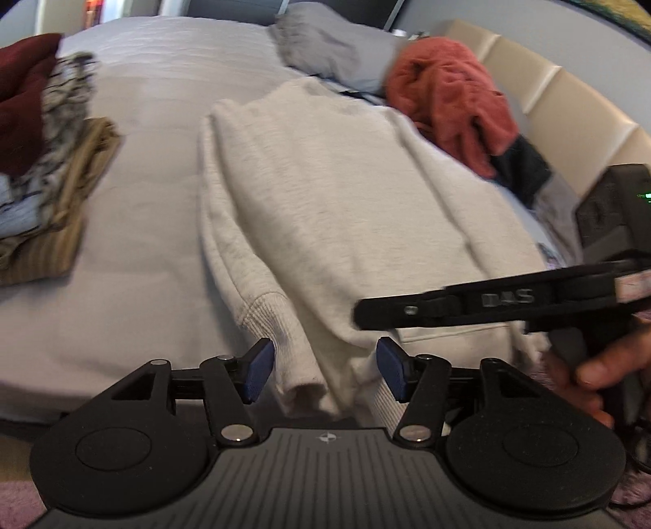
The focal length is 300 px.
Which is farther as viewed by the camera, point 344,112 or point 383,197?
point 344,112

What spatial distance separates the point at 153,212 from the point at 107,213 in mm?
48

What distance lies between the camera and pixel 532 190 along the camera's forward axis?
2.092 ft

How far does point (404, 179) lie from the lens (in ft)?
1.468

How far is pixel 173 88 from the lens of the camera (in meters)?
0.415

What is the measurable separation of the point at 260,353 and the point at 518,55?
1708 mm

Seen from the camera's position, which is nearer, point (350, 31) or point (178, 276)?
point (178, 276)

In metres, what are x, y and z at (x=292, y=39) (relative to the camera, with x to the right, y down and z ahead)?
(-0.116, -0.763, 0.784)

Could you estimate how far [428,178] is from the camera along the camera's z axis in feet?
1.591

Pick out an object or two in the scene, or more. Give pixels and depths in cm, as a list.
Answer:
- grey pillow [334,53]: 72.4 cm
- cream sweatshirt [346,195]: 35.4 cm
- beige headboard [570,122]: 84.3 cm
- rust-red garment [448,98]: 57.7 cm
- grey bed [143,252]: 22.2 cm

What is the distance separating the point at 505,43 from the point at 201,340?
5.935ft

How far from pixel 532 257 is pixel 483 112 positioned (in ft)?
1.154

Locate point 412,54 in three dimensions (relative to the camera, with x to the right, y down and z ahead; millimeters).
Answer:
(242, -618, 682)

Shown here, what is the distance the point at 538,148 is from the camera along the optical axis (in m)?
1.004

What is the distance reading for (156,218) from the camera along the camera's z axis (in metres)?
0.246

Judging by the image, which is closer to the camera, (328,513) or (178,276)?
(328,513)

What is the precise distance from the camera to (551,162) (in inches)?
37.77

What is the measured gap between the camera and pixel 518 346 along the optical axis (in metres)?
0.319
